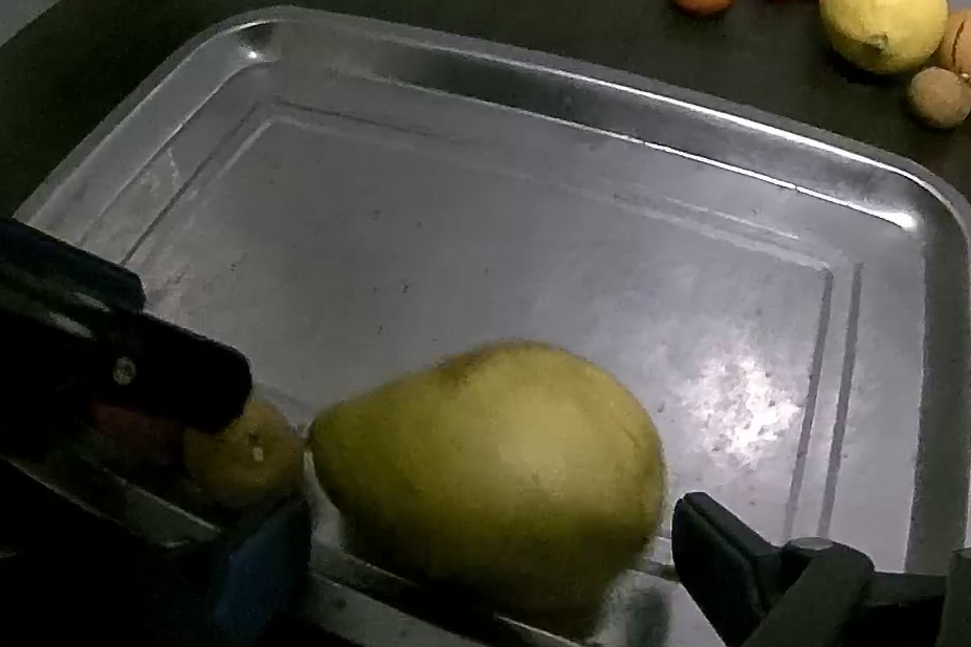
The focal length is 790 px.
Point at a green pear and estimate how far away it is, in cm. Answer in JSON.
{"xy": [502, 474], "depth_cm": 11.8}
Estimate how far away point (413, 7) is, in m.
0.32
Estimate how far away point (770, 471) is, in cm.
18.4
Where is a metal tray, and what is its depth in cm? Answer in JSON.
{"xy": [356, 200], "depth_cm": 24.2}
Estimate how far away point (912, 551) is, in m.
0.17
